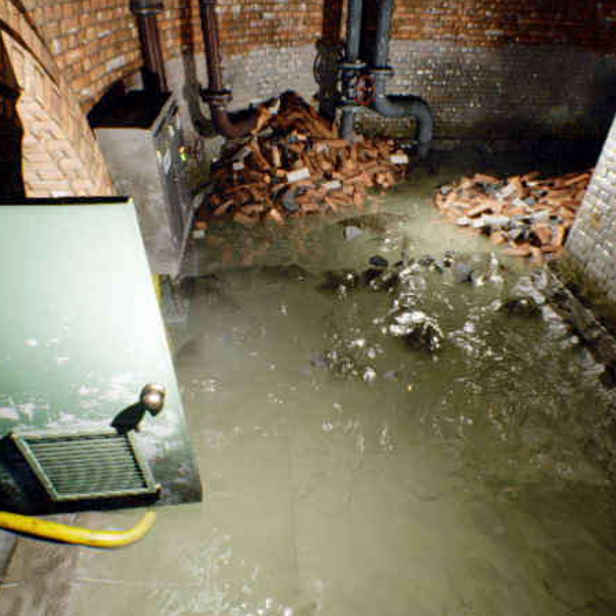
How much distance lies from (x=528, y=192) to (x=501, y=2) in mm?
3489

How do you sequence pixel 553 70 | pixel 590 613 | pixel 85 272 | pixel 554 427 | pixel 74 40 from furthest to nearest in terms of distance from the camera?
pixel 553 70 → pixel 554 427 → pixel 74 40 → pixel 590 613 → pixel 85 272

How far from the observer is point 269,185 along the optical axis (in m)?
6.41

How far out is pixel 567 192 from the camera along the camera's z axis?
5.91 meters

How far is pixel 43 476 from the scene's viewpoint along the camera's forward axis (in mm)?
2576

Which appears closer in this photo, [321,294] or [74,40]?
[74,40]

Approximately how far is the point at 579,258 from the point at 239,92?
5.10 metres

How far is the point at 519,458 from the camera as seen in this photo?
11.7 feet

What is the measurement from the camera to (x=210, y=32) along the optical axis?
513cm

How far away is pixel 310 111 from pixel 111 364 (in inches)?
243

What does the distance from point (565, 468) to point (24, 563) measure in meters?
3.82

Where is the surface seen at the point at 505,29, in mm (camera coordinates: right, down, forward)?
(3447, -4841, 7404)

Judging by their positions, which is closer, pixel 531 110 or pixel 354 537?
pixel 354 537

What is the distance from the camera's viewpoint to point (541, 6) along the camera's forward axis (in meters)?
7.20

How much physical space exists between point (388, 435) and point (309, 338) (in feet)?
4.04

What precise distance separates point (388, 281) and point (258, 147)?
313cm

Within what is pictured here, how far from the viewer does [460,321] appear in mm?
4745

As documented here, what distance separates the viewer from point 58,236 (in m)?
1.71

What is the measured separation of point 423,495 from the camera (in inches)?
134

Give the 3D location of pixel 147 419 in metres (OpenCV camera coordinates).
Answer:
(-0.85, 0.59, 2.40)

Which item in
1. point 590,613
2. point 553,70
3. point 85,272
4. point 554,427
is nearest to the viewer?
point 85,272

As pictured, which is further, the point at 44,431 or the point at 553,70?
the point at 553,70

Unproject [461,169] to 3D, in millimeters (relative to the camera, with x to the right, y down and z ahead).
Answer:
(2792, -2505, 7762)
